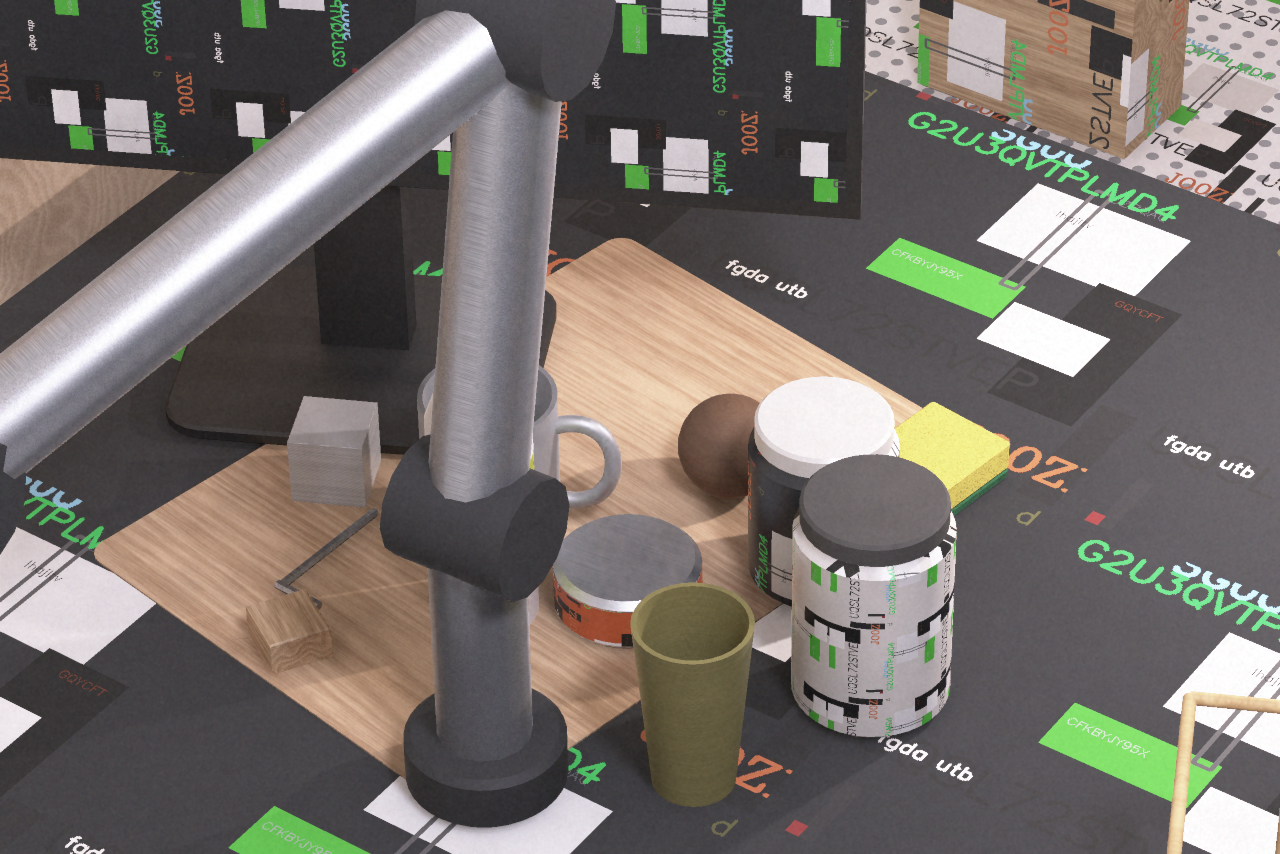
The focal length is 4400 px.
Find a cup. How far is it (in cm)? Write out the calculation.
Position in the image: (693, 687)
Edges: (687, 583), (716, 801)
Apparent size = sqrt((716 - 687)^2 + (801 - 583)^2) = 220 px
Physical size ≈ 12.2 cm
Distance = focal length * physical size / apparent size = 4400 * 12.2 / 220 = 244.0 cm
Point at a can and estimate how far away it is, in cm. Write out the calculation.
Position in the image: (618, 573)
Edges: (564, 624), (672, 524)
Apparent size = sqrt((672 - 564)^2 + (624 - 524)^2) = 147 px
Physical size ≈ 8.7 cm
Distance = focal length * physical size / apparent size = 4400 * 8.7 / 147 = 260.4 cm
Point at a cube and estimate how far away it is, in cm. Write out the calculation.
Position in the image: (334, 451)
Edges: (329, 503), (338, 399)
Apparent size = sqrt((338 - 329)^2 + (503 - 399)^2) = 104 px
Physical size ≈ 6.1 cm
Distance = focal length * physical size / apparent size = 4400 * 6.1 / 104 = 258.1 cm
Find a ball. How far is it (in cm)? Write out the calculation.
Position in the image: (718, 444)
Edges: (709, 493), (722, 394)
Apparent size = sqrt((722 - 709)^2 + (493 - 394)^2) = 100 px
Physical size ≈ 5.8 cm
Distance = focal length * physical size / apparent size = 4400 * 5.8 / 100 = 255.2 cm
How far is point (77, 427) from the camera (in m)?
2.098
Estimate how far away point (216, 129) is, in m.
2.598
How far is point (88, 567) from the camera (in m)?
2.554
